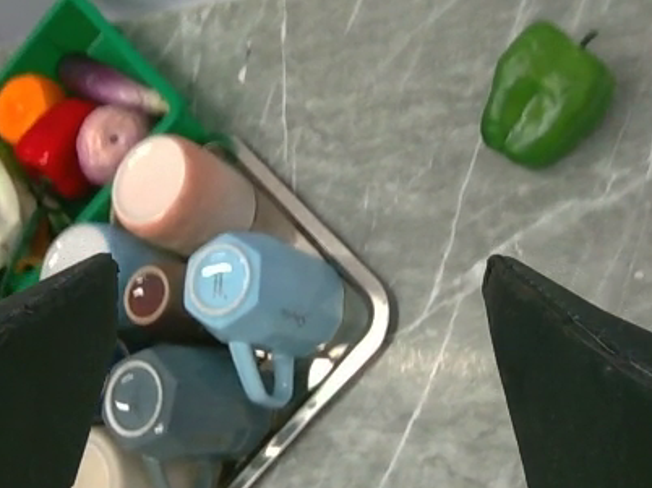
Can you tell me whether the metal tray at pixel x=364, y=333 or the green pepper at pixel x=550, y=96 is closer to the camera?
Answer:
It's the green pepper.
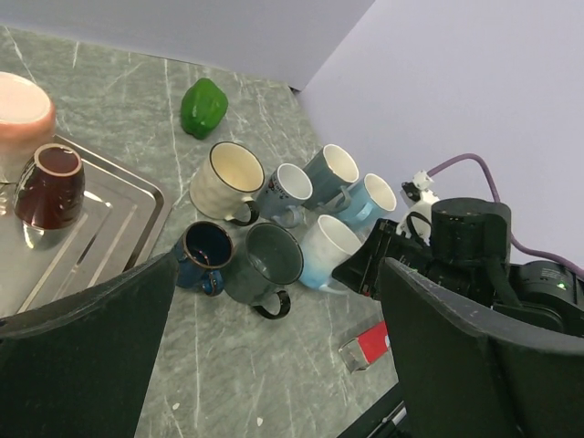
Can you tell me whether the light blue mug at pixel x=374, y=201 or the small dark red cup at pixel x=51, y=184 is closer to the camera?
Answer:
It's the small dark red cup.
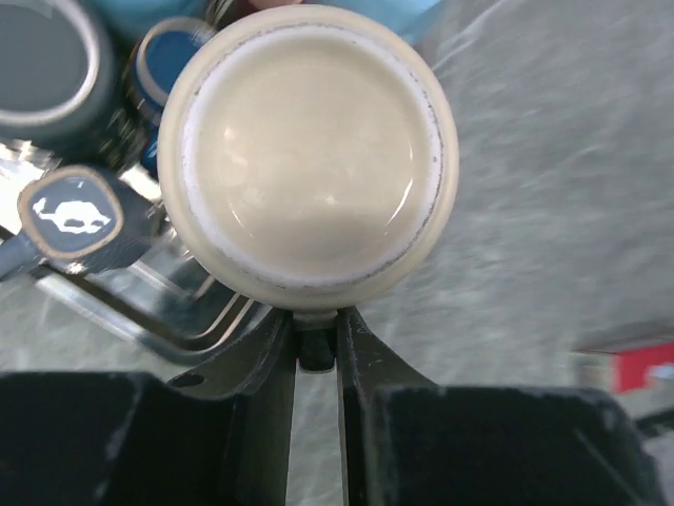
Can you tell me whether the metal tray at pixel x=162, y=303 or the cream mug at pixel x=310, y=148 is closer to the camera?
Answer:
It's the cream mug.
